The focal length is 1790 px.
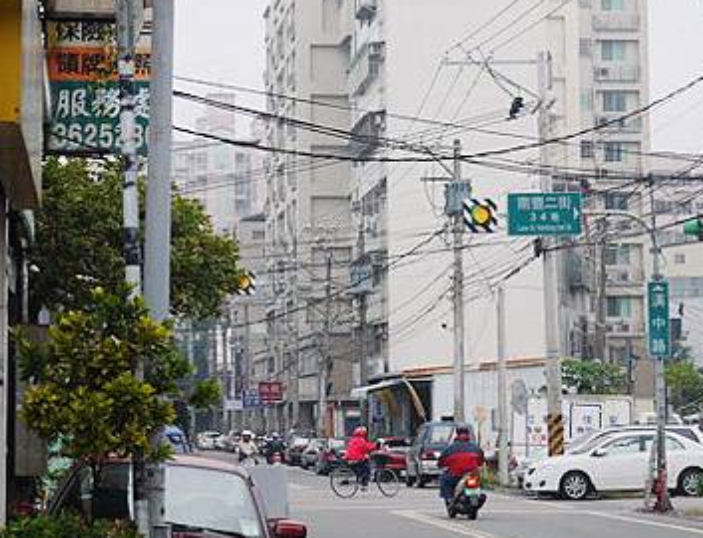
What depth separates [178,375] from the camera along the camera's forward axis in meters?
11.3

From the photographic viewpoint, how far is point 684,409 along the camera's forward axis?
70646 mm

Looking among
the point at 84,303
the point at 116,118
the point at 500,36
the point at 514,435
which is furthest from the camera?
the point at 500,36

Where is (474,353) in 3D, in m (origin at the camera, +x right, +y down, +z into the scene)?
(4.95, 3.39, 71.58)

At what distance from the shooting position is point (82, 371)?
10.9m

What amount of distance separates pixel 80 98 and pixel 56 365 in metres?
7.25

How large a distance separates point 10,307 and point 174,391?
27.4 feet

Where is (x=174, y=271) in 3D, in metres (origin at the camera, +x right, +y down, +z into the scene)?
(-3.01, 0.05, 30.38)

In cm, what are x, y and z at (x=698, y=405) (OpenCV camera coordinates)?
(1382, 544, 7107)

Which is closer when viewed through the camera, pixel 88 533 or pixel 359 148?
pixel 88 533

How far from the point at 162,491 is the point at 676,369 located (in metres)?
61.4

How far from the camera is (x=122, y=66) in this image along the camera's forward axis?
1248cm

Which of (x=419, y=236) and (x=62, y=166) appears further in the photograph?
(x=419, y=236)

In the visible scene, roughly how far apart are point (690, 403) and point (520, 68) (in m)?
15.4

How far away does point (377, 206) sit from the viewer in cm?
7320

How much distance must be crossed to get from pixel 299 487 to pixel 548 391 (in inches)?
327

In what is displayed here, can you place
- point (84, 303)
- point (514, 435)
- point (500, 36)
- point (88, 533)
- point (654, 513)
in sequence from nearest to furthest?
point (88, 533), point (84, 303), point (654, 513), point (514, 435), point (500, 36)

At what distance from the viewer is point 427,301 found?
232ft

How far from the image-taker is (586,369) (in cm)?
6875

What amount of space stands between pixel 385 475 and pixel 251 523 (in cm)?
3140

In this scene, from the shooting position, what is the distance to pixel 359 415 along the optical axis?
73626mm

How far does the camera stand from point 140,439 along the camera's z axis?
10936mm

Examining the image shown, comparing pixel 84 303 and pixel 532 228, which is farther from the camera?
pixel 532 228
